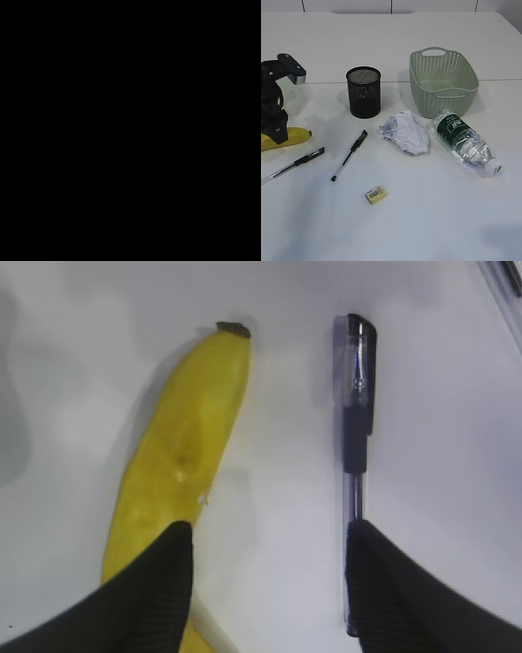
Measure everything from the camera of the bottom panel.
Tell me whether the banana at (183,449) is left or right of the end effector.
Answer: left
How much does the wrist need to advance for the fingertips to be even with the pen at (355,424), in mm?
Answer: 65 mm
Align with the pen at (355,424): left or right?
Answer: right
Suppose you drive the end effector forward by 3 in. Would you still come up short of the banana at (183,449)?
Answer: no
